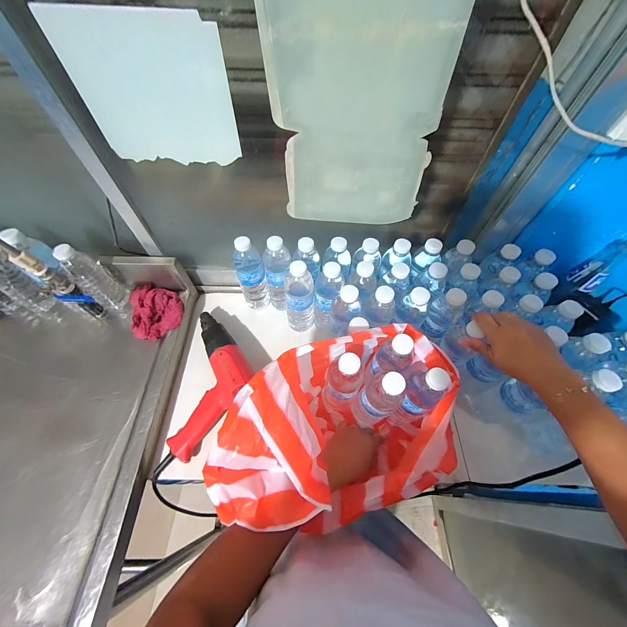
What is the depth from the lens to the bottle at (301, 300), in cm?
57.2
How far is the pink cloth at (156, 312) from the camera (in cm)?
60.6
